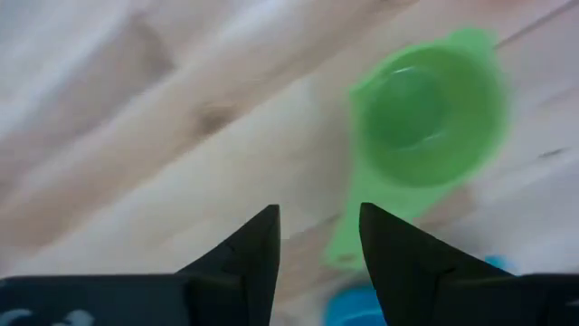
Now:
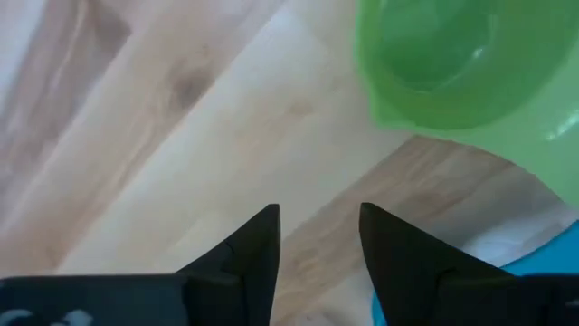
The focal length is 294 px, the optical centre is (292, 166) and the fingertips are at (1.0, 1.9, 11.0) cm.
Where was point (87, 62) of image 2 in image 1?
[132, 82]
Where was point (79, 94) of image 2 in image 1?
[118, 105]
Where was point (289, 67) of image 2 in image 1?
[293, 123]
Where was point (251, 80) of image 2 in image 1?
[263, 126]
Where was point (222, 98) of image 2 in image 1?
[236, 134]
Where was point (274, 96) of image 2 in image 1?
[278, 142]
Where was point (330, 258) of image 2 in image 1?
[294, 275]
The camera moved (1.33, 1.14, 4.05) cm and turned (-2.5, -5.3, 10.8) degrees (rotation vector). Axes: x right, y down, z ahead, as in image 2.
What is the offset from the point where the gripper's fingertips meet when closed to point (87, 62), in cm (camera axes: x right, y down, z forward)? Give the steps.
In image 1: (132, 82)
Lens distortion: small
With the camera's turn undone = (132, 82) rotated by (2.5, 5.3, -10.8) degrees = (151, 100)
Disparity in x = 151 - 87 = 64 px
Pixels from centre = 151 - 292 = -141 px
Depth = (focal length * move right - pixels from centre * move ahead) / disparity = (294 * 1.33 - (-141) * 4.05) / 64 = (391.02 - (-571.05)) / 64 = 962.07 / 64 = 15.0 cm
Right of the camera = (x - centre x) * depth / focal length = (87 - 292) * 15.0 / 294 = -10.5 cm
Down from the camera = (y - centre y) * depth / focal length = (62 - 166) * 15.0 / 294 = -5.3 cm
Offset = (right, down, depth) - fingertips = (-10.5, -5.3, 15.0) - (1.0, 1.9, 11.0) = (-11.5, -7.2, 4.0) cm
Is that point where the fingertips would close? no
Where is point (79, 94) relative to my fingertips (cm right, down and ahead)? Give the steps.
In image 1: (118, 105)
Lens distortion: small
With the camera's turn undone = (118, 105) rotated by (2.5, 5.3, -10.8) degrees = (143, 125)
Disparity in x = 143 - 79 = 64 px
Pixels from centre = 143 - 292 = -149 px
Depth = (focal length * move right - pixels from centre * move ahead) / disparity = (294 * 1.33 - (-149) * 4.05) / 64 = (391.02 - (-603.45)) / 64 = 994.47 / 64 = 15.5 cm
Right of the camera ~ -11.4 cm
Down from the camera ~ -3.8 cm
Offset = (right, down, depth) - fingertips = (-11.4, -3.8, 15.5) - (1.0, 1.9, 11.0) = (-12.4, -5.7, 4.5) cm
Is that point where the fingertips would close? no
